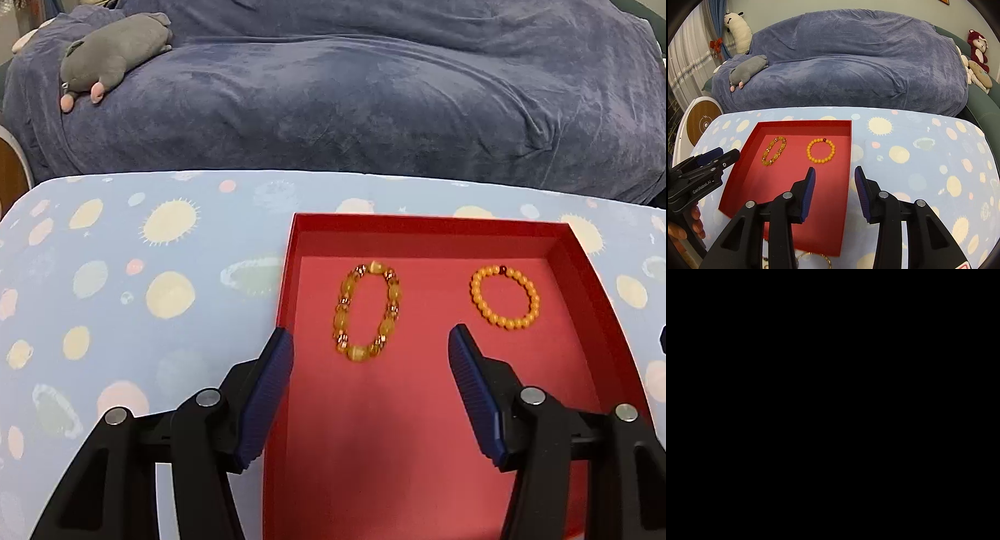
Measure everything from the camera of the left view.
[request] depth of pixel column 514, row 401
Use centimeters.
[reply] Around 7.2 cm.
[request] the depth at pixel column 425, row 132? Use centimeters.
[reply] Maybe 69.8 cm.
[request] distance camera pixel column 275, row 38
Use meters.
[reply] Pixel column 275, row 38 sits about 0.888 m away.
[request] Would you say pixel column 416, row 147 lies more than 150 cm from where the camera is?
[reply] no
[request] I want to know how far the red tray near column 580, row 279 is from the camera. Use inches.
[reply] The depth is 9.0 in.
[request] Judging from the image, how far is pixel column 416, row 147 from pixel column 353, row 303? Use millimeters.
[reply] It comes to 590 mm.
